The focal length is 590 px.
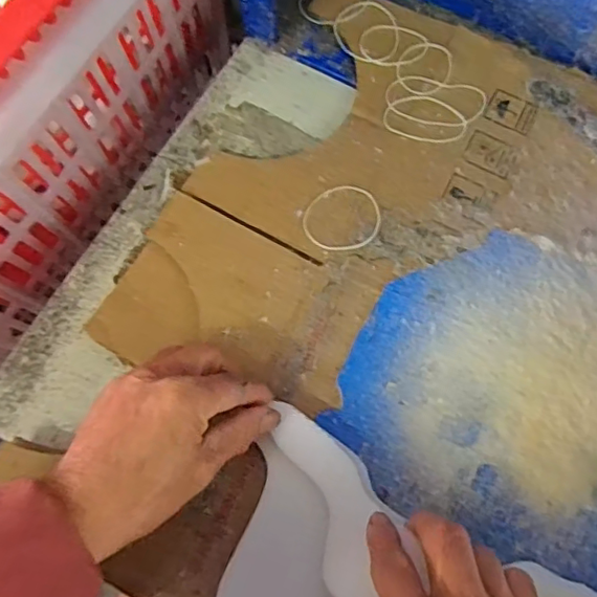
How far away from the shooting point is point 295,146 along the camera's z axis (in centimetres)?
47.4

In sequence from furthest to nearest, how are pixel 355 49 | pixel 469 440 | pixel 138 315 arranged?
1. pixel 355 49
2. pixel 138 315
3. pixel 469 440

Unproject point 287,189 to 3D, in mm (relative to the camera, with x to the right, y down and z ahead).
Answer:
(-8, -85, 457)

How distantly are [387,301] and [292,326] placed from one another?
0.228ft

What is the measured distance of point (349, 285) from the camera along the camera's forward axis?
0.429m

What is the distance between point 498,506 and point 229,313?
8.65 inches

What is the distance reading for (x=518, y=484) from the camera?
1.258 feet

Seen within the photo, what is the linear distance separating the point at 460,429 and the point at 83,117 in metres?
0.367

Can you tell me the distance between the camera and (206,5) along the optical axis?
54.0 centimetres

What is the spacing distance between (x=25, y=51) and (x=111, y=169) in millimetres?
193

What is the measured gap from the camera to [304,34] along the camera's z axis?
502 millimetres

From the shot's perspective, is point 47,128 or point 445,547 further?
point 47,128

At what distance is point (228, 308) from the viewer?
0.429 m

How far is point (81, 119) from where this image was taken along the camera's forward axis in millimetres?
469

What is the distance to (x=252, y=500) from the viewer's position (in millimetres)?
392

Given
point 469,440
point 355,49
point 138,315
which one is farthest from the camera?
point 355,49

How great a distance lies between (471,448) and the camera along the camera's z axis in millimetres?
390

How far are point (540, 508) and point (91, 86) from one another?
44.0cm

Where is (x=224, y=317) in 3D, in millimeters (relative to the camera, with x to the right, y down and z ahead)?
(-52, 13, 427)

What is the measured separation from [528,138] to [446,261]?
0.127 metres

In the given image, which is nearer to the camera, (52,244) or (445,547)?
(445,547)

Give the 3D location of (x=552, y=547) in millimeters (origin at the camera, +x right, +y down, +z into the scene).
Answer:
(159, 155, 372)

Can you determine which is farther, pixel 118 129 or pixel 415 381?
pixel 118 129
